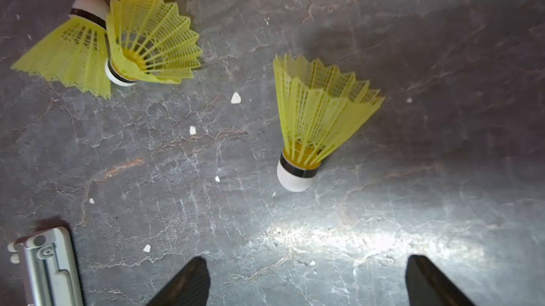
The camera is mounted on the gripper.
Prompt: In the photo, does the corner shuttlecock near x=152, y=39 need to be moved right or left to come in line with the stationary gripper?
[A] left
[B] right
Response: [B] right

Prompt: Would the fingertips undershoot the level of the corner shuttlecock were the gripper moved 3.2 inches forward along its axis?
[A] Yes
[B] No
Response: [A] Yes

Prompt: down or up in the image to keep the gripper away from the corner shuttlecock?
[A] down
[B] up
Response: [A] down

